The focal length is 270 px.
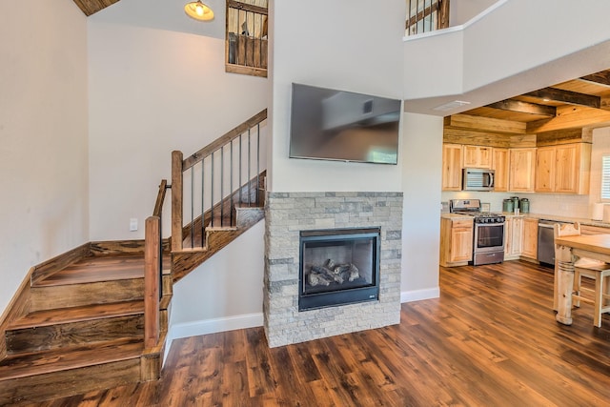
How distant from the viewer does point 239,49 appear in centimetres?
371

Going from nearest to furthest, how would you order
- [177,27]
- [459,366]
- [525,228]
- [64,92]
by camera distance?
[459,366] < [64,92] < [177,27] < [525,228]

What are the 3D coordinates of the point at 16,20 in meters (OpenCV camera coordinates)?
(-2.20, -1.40, 2.04)

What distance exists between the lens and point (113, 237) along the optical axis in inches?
131

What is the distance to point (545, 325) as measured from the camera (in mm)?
2914

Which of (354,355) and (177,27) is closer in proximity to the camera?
(354,355)

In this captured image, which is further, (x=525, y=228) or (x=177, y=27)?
(x=525, y=228)

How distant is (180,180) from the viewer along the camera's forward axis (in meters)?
2.54

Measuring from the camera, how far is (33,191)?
2256 mm

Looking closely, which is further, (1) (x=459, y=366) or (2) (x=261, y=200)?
(2) (x=261, y=200)

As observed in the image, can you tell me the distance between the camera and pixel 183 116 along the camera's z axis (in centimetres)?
350

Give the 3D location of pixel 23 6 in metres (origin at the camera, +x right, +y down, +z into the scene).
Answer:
(-2.22, -1.56, 2.11)

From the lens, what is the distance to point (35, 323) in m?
2.04

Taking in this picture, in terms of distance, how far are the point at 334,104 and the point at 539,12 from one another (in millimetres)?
1820

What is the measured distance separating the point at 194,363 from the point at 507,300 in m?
3.86

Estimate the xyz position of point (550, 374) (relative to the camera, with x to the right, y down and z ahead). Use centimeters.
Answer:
(197, 137, 215)

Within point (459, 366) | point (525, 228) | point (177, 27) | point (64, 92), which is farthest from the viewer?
point (525, 228)

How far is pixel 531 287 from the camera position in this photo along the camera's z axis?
13.3 feet

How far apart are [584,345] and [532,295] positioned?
4.21 ft

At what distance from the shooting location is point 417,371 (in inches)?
86.7

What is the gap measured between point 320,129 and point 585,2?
2126mm

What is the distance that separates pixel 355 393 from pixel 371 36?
3.29m

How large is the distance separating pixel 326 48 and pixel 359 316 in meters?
2.80
